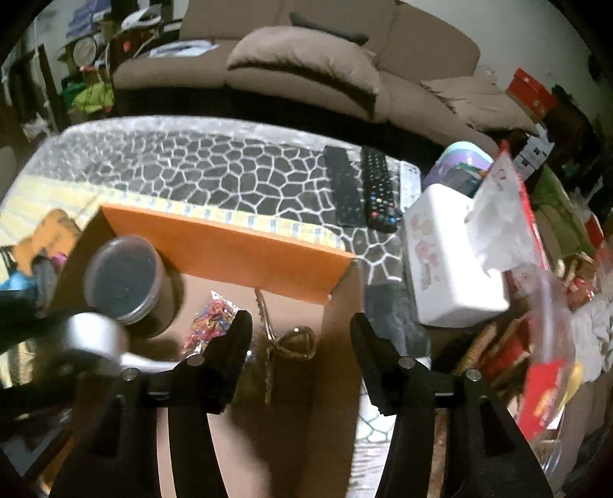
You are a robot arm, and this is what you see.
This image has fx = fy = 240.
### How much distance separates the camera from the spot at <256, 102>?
28.1 in or so.

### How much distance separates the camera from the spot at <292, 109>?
28.5 in or so.

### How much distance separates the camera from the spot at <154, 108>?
28.6 in or so.

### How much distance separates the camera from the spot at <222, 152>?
13.2 in or so.

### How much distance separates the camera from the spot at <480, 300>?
7.3 in or so.

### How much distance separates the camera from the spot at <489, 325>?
8.1 in or so.

